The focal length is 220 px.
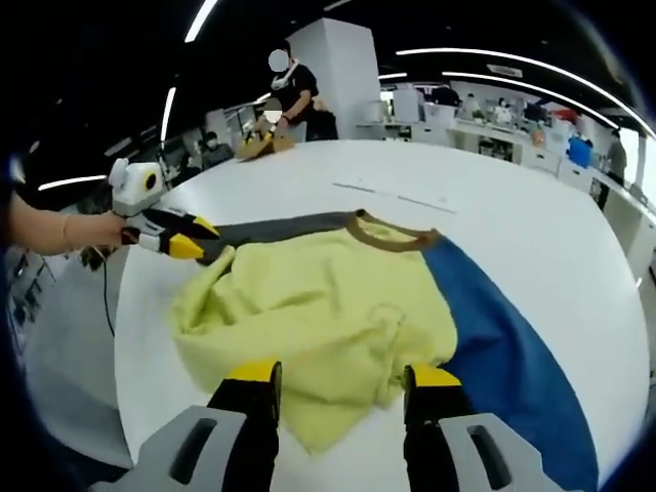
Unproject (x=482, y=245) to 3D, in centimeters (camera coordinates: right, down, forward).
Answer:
(19.3, -2.3, 24.7)

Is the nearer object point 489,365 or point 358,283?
point 489,365

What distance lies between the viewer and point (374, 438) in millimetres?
112

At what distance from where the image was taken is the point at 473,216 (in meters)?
0.304

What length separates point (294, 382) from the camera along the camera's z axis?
0.460 ft

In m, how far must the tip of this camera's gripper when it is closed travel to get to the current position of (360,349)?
0.027

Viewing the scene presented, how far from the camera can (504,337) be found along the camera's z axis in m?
0.143

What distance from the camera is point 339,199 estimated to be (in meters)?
0.416

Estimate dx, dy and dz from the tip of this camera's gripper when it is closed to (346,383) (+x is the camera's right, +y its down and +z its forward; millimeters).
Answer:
(-5, 32, 12)

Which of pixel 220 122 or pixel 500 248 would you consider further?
pixel 220 122

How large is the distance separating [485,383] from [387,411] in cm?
7.9

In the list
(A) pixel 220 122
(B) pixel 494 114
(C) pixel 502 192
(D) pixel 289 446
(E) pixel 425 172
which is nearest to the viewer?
(D) pixel 289 446

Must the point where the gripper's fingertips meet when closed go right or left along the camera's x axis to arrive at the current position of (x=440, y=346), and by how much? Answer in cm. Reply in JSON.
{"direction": "right", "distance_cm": 6.4}

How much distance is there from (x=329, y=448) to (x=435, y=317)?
0.140 m

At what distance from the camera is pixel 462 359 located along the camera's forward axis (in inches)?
5.50

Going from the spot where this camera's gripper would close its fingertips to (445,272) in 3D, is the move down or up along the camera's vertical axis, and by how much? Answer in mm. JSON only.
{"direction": "up", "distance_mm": 45}

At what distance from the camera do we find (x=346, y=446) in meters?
0.110

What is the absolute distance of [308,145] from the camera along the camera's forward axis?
114.6 cm

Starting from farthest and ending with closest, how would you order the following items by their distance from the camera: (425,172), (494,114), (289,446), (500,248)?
1. (494,114)
2. (425,172)
3. (500,248)
4. (289,446)

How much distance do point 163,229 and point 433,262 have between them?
1.125 ft

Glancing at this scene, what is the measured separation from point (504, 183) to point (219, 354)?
0.643 m

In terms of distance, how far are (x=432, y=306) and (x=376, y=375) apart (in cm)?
8.7

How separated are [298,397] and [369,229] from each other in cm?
23.2

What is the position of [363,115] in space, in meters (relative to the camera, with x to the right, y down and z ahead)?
(0.319, -1.908, 2.339)

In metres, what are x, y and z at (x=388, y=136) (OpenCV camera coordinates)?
(0.776, -1.941, 2.895)

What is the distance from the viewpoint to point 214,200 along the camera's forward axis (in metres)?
0.604

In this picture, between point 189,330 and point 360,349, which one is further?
point 189,330
